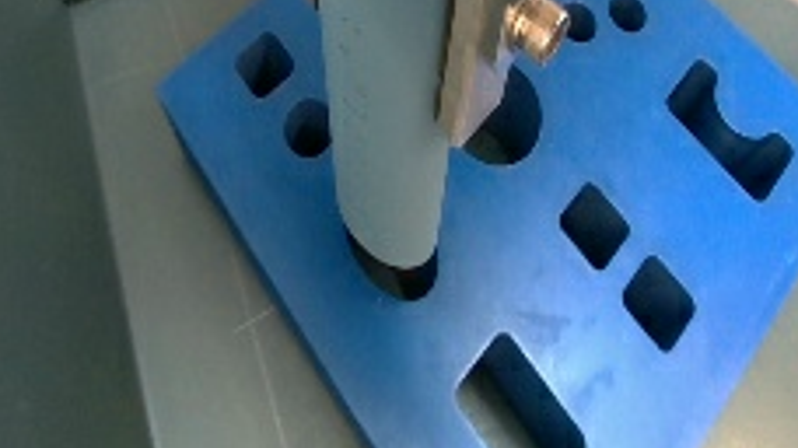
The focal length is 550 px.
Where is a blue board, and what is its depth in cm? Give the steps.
Position in the image: (603, 292)
Opposite edges: (319, 368), (780, 70)
Span in pixels = √((780 - 319)² + (368 - 70)²) = 549 px
Physical span ≈ 23.8 cm
Distance = focal length · physical span / span in pixels = 550 · 23.8 / 549 = 23.8 cm
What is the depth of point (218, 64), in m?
0.252
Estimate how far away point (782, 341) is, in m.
0.262
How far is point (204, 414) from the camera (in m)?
0.245
